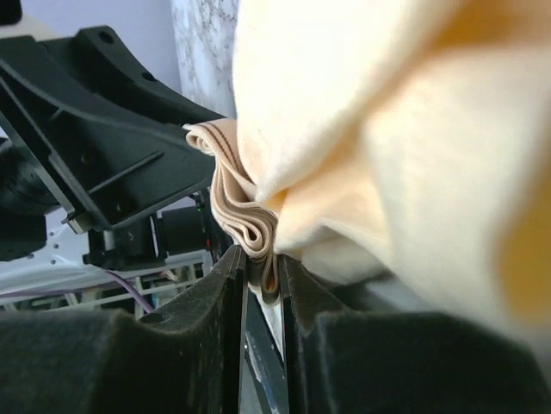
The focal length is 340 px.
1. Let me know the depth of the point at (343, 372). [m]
0.038 meters.
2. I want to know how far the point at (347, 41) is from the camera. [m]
0.068 meters.
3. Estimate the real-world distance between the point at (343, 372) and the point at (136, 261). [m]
0.415 meters.
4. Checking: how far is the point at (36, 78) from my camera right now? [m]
0.148 meters.
